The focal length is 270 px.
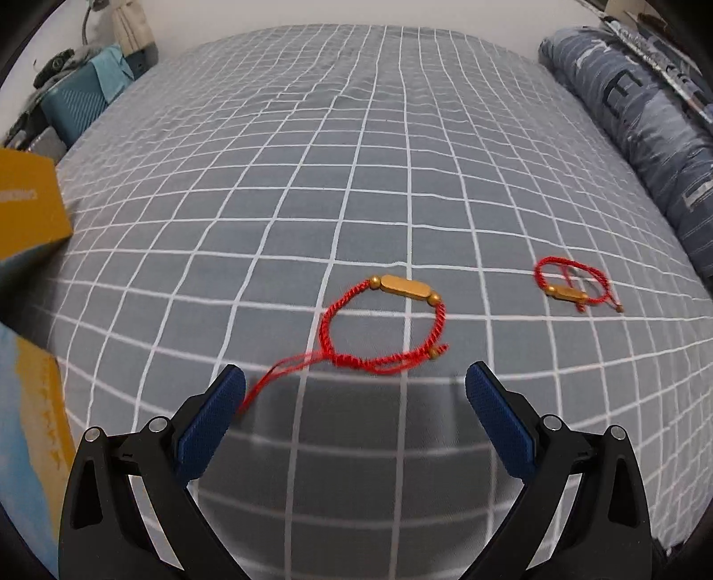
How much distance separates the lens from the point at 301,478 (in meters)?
0.105

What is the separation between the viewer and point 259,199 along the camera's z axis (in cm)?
20.4

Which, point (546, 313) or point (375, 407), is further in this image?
point (546, 313)

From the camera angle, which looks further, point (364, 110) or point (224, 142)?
point (364, 110)

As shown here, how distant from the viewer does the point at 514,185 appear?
230 mm

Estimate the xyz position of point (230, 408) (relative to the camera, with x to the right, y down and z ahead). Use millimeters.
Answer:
(-49, 46, 94)

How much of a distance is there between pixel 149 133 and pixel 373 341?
510 millimetres

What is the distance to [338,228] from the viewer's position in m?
0.187

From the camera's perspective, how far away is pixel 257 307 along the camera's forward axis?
153 millimetres

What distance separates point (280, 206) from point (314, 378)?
0.133 m

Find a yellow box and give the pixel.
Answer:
(26, 200)

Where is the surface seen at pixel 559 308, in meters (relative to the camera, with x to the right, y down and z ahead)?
(0.144, 0.011, 0.154)

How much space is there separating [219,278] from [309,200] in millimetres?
91

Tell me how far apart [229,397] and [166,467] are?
4.9cm

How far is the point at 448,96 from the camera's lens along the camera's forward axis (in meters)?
0.355

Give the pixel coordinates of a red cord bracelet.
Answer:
[383,325]

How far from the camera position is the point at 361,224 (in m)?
0.190

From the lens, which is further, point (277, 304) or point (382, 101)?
point (382, 101)

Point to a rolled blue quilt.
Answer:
(645, 133)

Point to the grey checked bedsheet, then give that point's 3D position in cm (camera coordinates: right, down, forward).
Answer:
(356, 178), at (0.2, -9.8, 21.9)

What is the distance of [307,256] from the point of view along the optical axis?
174 mm
